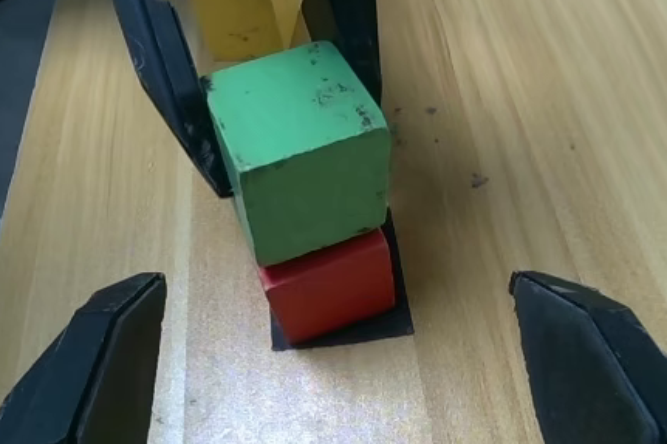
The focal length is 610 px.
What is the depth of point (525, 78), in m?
0.258
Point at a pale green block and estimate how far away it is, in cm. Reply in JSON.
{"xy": [299, 163], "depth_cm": 15.3}
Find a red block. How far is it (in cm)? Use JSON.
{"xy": [325, 286], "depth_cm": 18.9}
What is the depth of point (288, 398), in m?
0.201
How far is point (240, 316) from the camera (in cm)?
22.2
